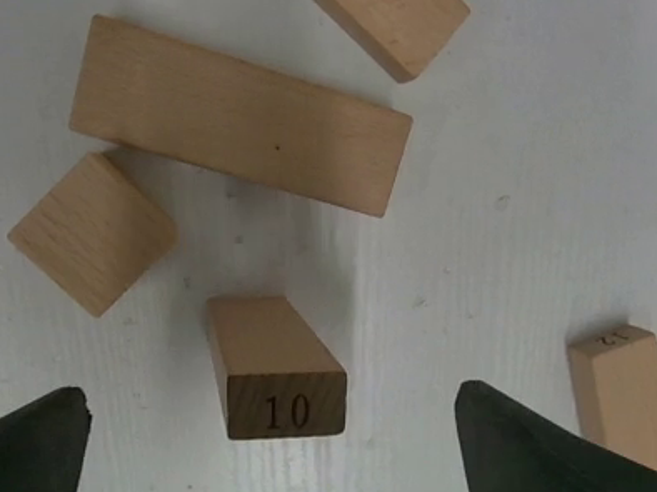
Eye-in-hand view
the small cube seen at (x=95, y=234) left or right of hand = left
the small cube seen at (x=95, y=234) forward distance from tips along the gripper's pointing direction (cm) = 3.8
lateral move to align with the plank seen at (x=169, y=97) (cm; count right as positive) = -2.7
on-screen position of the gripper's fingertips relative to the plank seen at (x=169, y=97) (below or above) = below
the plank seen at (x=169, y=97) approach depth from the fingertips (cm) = 7.2
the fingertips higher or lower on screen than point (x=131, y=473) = higher
